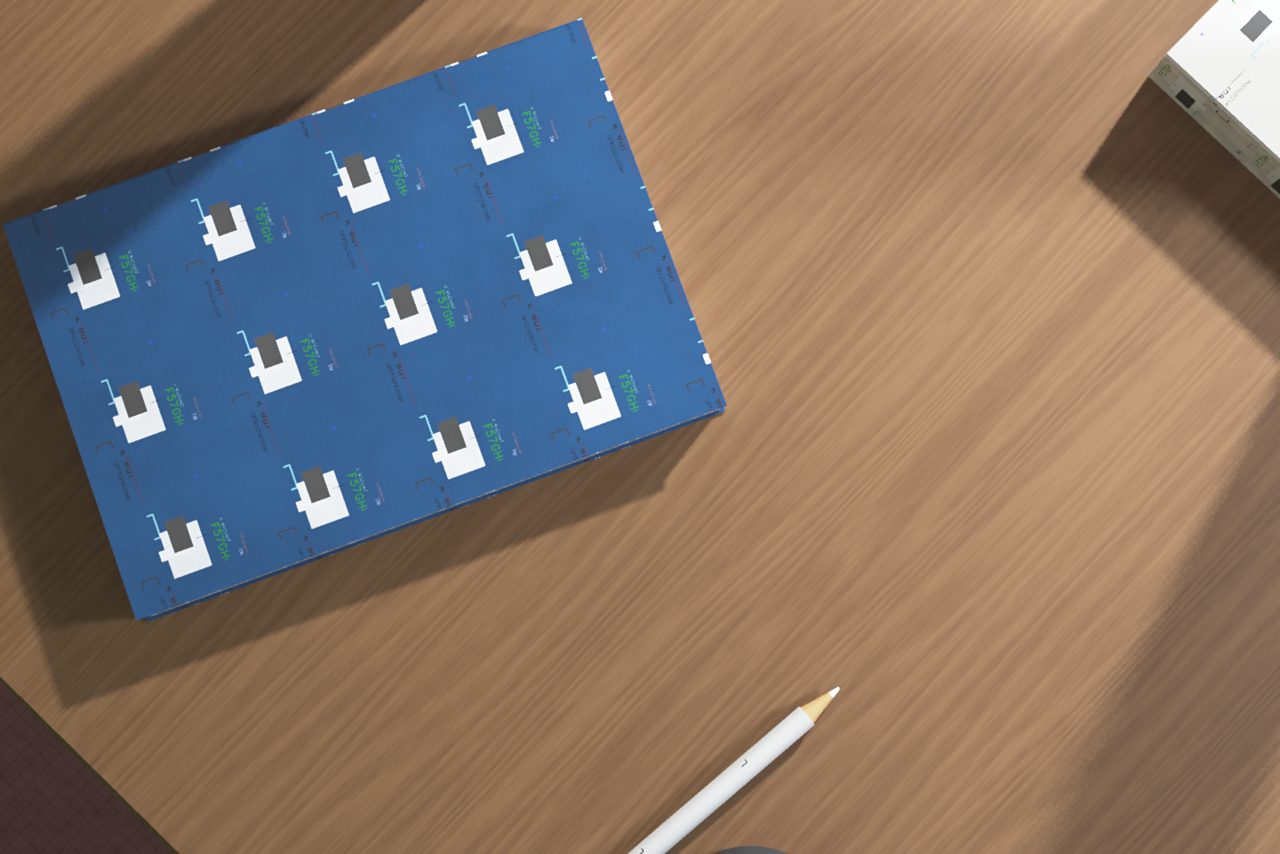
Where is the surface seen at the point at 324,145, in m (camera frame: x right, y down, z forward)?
(-0.124, -0.111, 0.823)

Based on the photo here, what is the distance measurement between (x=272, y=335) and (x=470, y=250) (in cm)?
8.4

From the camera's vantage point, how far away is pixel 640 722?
2.674 feet

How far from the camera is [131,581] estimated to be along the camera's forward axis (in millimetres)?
803

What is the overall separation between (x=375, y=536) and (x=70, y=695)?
13.4cm

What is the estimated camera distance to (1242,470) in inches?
32.52

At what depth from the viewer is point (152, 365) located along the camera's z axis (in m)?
0.81

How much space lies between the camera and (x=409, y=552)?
823 mm

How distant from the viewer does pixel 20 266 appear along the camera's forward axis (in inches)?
32.19

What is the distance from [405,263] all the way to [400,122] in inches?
2.22

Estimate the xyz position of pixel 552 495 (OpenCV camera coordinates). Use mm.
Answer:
(-35, 27, 826)

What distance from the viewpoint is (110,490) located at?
2.649ft

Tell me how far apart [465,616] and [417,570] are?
26 millimetres

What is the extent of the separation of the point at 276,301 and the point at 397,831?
21.1 centimetres

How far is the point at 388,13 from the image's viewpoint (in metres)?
0.85

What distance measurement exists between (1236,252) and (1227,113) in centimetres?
5.7

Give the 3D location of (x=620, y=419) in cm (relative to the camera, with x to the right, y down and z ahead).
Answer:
(-0.8, -0.3, 81.0)

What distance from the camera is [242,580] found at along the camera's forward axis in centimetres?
80.3
